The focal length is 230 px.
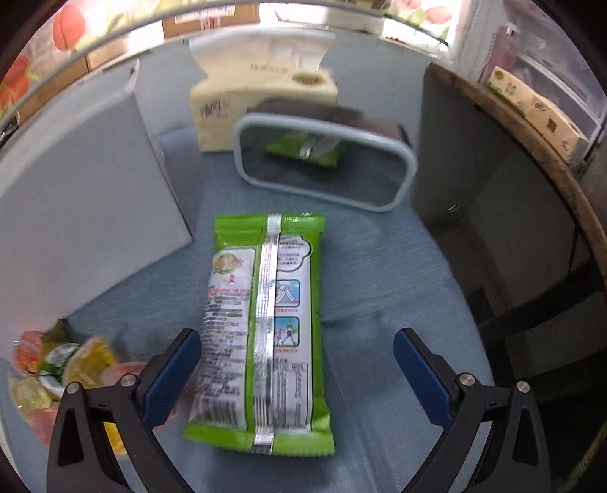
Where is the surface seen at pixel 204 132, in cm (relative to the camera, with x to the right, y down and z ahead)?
(-9.5, -12.8, 19.2)

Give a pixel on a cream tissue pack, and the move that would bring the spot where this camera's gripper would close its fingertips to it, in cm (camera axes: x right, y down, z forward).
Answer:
[228, 110], offset (-6.5, -17.3, 4.2)

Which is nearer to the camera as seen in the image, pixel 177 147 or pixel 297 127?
pixel 297 127

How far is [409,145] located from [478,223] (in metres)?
1.15

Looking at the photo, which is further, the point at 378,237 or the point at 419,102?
the point at 419,102

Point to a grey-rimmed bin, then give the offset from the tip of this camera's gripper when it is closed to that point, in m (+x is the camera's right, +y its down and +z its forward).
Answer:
[326,190], offset (0.022, -0.093, 0.051)

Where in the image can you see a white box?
(87, 190)

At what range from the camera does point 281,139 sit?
5.93 inches

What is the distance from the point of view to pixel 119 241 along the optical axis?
4.62 inches

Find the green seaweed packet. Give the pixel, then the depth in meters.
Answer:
(262,330), 0.117 meters

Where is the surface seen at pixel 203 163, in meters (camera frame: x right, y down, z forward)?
(-0.098, -0.101, 0.209)

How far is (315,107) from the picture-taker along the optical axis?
0.494ft

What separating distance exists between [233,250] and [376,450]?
0.516 ft

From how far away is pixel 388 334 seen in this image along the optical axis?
0.462 feet

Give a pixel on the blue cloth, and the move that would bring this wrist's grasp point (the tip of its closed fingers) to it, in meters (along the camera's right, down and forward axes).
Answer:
(379, 303), offset (0.055, -0.006, 0.021)

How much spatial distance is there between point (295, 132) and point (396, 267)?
0.401 feet

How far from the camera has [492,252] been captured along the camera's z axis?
0.87m

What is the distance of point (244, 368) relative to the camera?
0.352 feet

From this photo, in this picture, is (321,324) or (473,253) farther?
(473,253)

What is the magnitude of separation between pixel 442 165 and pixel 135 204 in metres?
0.81

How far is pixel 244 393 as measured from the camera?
10.1 cm

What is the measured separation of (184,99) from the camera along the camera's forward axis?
279mm
